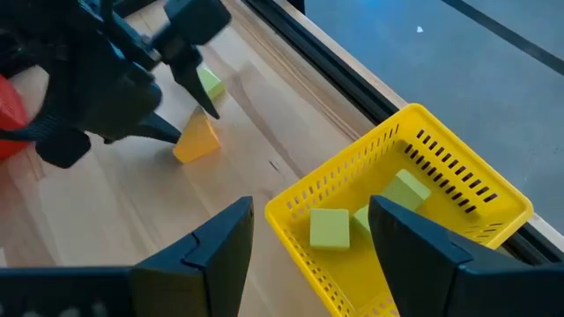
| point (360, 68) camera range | 31.3 cm. |
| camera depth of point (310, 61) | 33.4 cm. |
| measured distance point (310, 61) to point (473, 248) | 30.1 cm. |
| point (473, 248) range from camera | 6.6 cm. |
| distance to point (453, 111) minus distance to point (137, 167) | 96.9 cm. |
